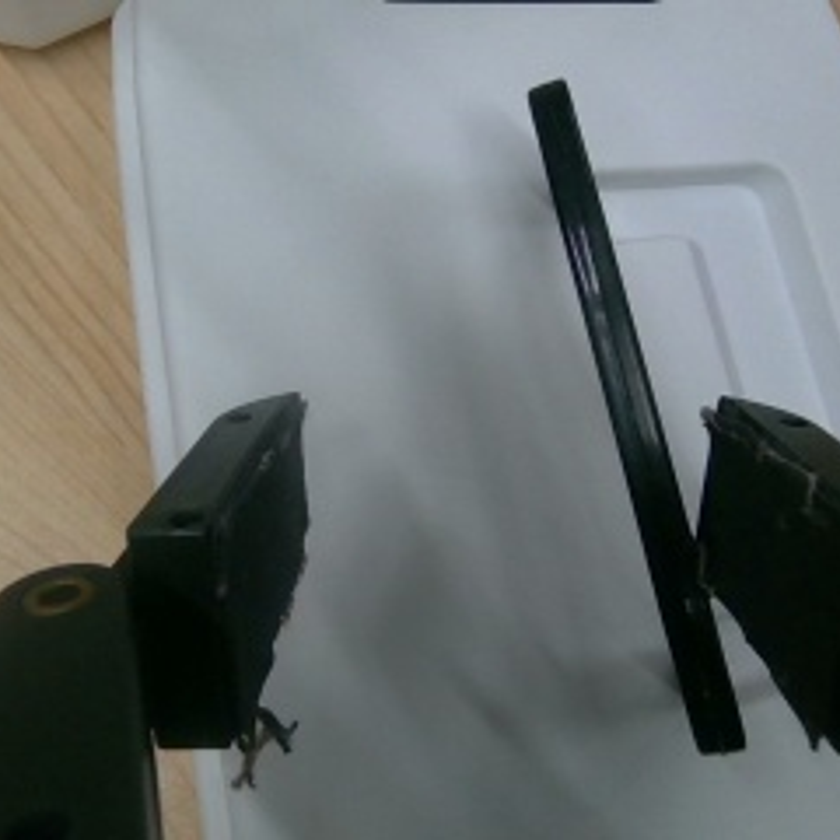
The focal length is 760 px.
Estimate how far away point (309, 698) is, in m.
0.130
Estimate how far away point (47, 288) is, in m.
0.159
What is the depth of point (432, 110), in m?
0.164
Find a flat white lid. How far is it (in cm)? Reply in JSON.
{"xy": [390, 264], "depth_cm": 15.3}
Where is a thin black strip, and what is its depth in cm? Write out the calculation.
Position in the image: (617, 386)
Edge pixels: (552, 81), (725, 749)
Apparent span = sqrt((725 - 552)**2 + (749 - 81)**2) = 690 px
Actual span ~ 11.6 cm
Depth = focal length * actual span / apparent span = 760 * 11.6 / 690 = 12.8 cm
